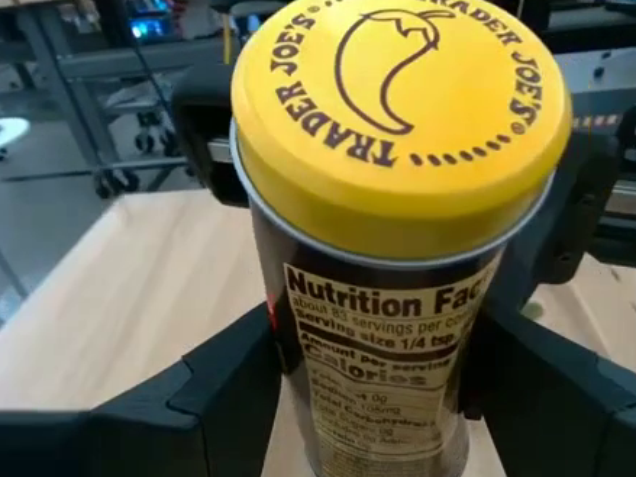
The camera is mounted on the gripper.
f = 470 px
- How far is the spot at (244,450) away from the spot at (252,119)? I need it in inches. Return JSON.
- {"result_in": 2.0}
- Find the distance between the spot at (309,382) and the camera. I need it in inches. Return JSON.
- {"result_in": 3.6}
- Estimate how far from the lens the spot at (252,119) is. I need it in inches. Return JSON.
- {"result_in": 2.3}
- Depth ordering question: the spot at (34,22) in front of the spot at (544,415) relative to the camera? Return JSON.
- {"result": false}
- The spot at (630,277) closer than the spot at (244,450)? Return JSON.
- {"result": false}
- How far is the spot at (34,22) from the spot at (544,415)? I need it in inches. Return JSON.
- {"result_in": 112.5}
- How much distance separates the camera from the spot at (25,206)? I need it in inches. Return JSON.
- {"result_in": 103.7}
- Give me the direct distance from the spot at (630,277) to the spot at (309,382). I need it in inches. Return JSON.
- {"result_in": 20.3}
